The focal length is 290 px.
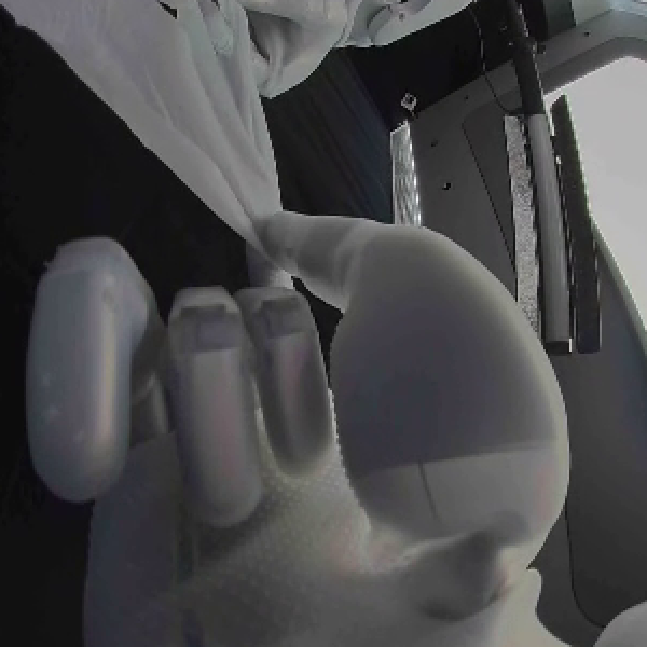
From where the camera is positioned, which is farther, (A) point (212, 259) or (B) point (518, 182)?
(A) point (212, 259)

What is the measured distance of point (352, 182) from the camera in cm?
158.7

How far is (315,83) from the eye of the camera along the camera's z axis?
57.22 inches

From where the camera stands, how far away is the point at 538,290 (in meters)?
0.388

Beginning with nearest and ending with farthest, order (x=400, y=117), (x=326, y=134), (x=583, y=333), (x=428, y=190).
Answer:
(x=583, y=333) < (x=326, y=134) < (x=428, y=190) < (x=400, y=117)

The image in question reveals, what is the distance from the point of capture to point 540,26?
150.5 centimetres

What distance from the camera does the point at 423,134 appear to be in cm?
233.8

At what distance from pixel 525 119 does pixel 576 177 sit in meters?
0.152

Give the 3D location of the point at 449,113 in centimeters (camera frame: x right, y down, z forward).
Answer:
(118.8, -154.0, 222.3)

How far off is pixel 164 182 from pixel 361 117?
1.816 m

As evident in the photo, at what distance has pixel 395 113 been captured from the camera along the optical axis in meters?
2.567

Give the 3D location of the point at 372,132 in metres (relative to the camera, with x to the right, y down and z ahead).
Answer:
(0.400, -1.251, 2.128)

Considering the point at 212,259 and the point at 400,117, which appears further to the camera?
the point at 400,117

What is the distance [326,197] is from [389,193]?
1.026 m

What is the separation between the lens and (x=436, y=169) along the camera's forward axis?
6.720ft

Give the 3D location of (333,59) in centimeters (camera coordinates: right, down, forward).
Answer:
(6.2, -157.3, 177.7)

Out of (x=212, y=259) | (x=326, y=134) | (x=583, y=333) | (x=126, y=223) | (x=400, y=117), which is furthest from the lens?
(x=400, y=117)

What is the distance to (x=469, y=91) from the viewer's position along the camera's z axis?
2157 mm

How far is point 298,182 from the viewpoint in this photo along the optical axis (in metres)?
1.146

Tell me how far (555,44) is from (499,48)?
54.8 centimetres

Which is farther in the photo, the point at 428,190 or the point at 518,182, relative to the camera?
the point at 428,190

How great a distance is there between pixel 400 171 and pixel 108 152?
2230mm

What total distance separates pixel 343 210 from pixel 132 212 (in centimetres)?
105.9
